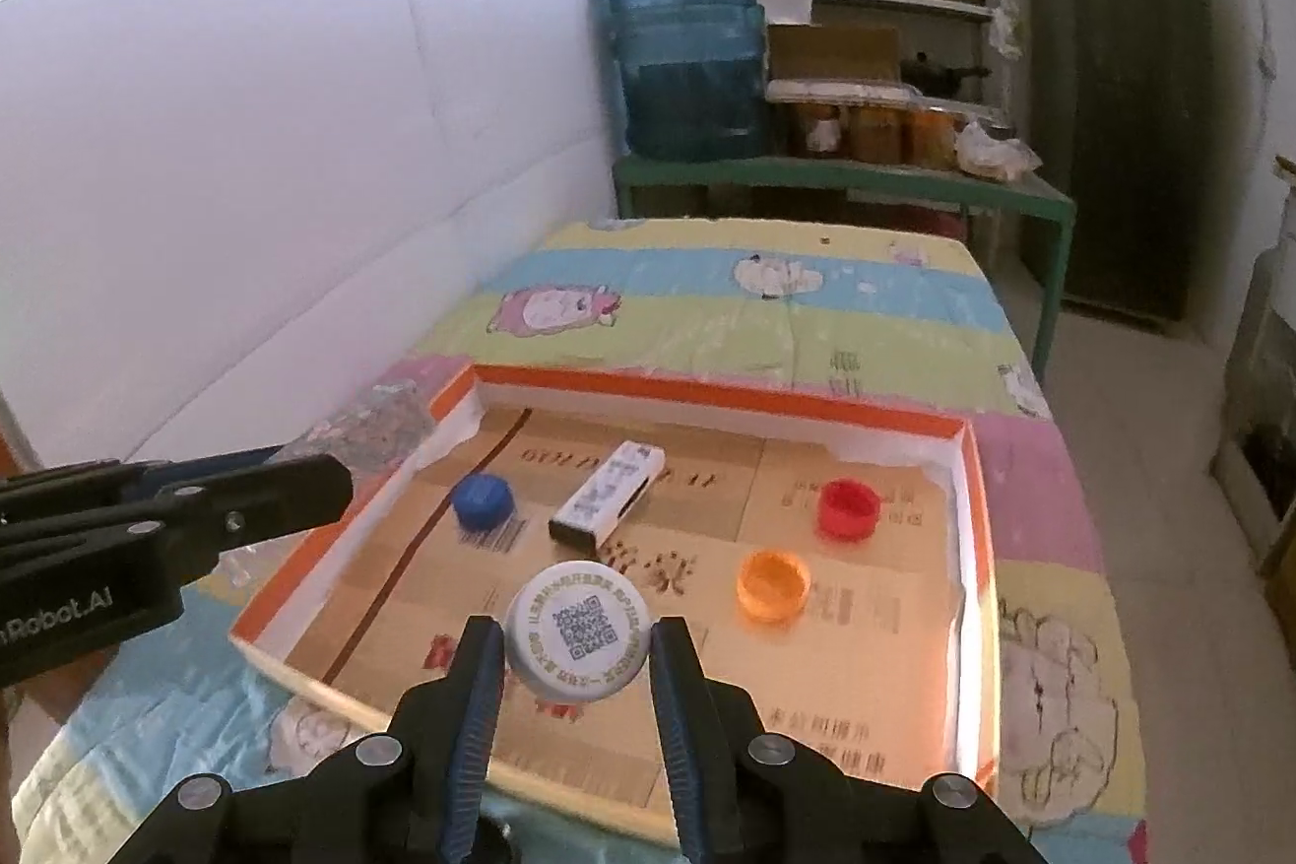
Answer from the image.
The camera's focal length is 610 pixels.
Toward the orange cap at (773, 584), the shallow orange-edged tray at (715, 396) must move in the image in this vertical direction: down.
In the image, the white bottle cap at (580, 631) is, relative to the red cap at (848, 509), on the left.
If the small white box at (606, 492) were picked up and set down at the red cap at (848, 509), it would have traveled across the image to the right.
